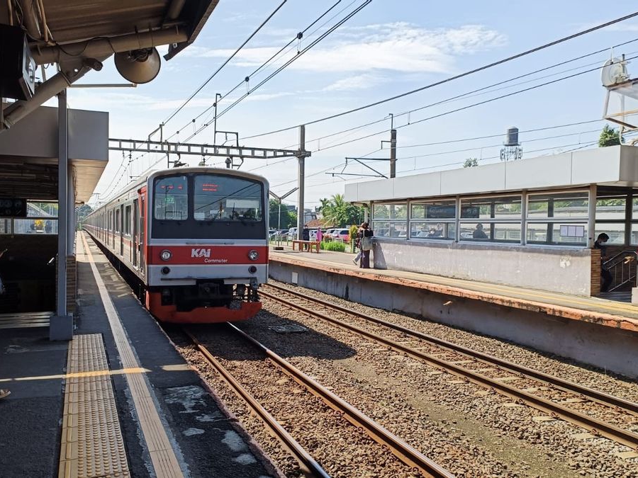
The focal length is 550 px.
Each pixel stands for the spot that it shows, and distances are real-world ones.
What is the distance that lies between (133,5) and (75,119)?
3691 mm

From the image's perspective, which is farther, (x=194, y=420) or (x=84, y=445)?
(x=194, y=420)

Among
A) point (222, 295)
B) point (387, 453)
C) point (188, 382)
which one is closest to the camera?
point (387, 453)

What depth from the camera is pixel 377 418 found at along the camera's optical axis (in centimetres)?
580

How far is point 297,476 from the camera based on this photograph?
4.37 meters

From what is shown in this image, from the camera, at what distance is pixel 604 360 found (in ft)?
27.7

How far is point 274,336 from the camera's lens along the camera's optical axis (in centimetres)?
962

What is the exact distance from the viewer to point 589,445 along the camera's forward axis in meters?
5.44

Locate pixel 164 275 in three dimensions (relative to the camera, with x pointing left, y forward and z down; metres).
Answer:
(2.58, 9.01, 0.62)

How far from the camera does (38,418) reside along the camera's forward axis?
4.44m

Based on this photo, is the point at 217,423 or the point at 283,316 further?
the point at 283,316

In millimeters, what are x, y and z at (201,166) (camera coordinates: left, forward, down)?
(2062, 9485, -1281)

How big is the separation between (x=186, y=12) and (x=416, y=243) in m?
11.6

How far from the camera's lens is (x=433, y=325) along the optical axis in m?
11.5

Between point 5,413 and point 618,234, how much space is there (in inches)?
485

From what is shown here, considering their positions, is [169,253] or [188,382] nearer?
[188,382]

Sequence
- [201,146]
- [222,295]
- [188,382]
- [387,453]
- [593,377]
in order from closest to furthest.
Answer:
[387,453], [188,382], [593,377], [222,295], [201,146]

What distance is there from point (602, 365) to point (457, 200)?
6332 mm

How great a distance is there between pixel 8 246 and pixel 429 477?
14.8 metres

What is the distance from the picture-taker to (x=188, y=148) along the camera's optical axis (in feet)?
82.3

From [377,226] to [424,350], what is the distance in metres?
8.94

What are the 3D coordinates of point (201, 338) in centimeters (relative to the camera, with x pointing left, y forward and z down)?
(201, 927, 170)

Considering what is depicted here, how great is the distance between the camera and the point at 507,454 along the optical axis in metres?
5.19
